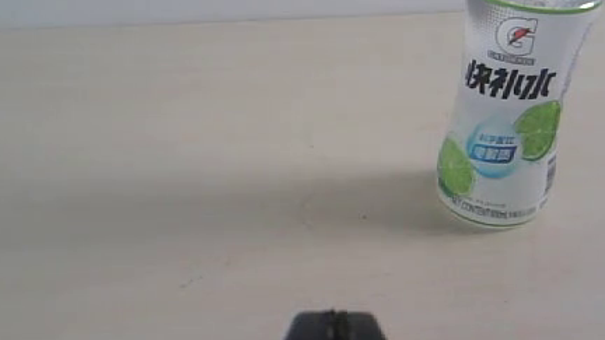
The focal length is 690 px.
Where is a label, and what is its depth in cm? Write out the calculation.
Position in the image: (499, 149)
Edges: (458, 94), (560, 111)
Apparent size = √((560 − 458)² + (111 − 94)²) = 103 px
Actual size ≈ 5.5 cm
Distance from the camera = focal length × actual size ÷ apparent size = 690 × 5.5 ÷ 103 = 36.8 cm
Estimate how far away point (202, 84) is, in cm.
54.9
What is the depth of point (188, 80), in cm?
55.2
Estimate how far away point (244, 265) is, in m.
0.380
